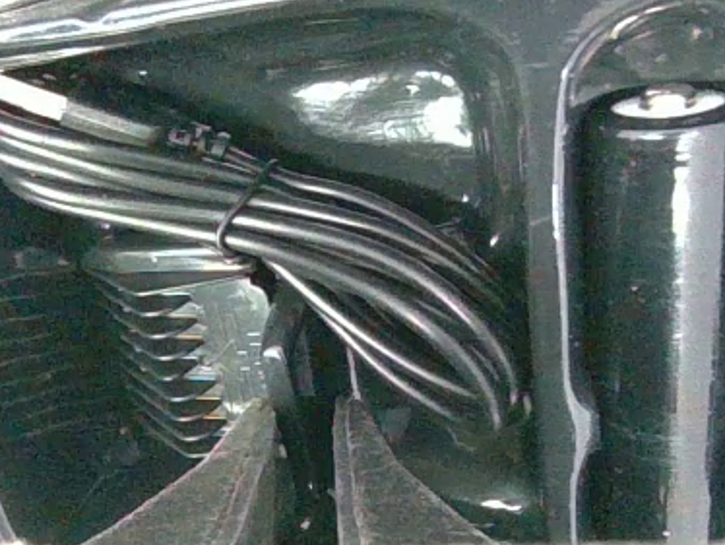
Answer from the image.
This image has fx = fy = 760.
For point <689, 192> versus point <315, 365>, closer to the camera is point <689, 192>.
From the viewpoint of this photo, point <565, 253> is 8.8 cm away.
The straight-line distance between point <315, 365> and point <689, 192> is 6.8 cm.
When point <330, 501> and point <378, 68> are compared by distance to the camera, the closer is point <378, 68>.
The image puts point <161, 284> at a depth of 13.9 cm.
